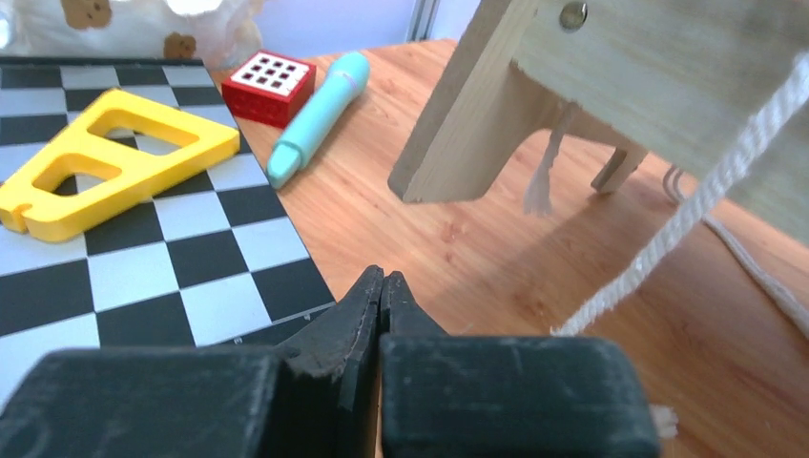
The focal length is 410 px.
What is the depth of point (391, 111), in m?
0.484
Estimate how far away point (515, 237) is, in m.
0.366
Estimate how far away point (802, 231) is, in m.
0.112
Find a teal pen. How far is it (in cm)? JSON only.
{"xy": [343, 85], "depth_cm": 42.3}
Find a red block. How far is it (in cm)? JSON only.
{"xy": [268, 90], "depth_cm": 38.4}
